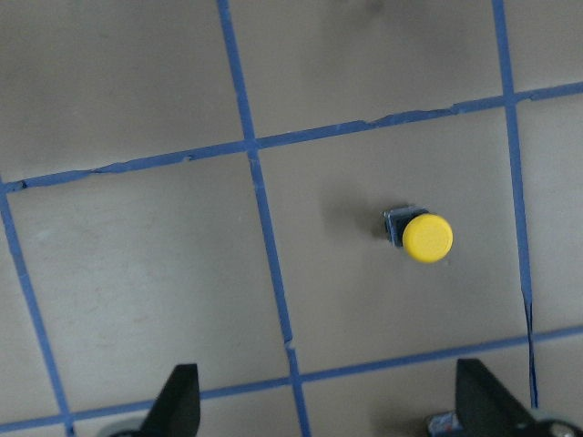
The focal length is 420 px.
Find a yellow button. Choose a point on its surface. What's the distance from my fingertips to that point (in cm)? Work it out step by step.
Where the fingertips would meet: at (324, 370), depth ≈ 16.0 cm
Yellow button: at (428, 236), depth ≈ 32.8 cm
Forward = object depth - fingertip depth = 32.8 - 16.0 = 16.8 cm
Right of the fingertips ≈ 9.3 cm
Down from the fingertips ≈ -4.4 cm
Straight-line distance = √(forward² + right² + down²) = √(16.8² + 9.3² + (-4.4)²) = 19.7 cm
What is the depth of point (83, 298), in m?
0.411
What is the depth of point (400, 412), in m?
0.438
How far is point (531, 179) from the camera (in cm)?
39.8
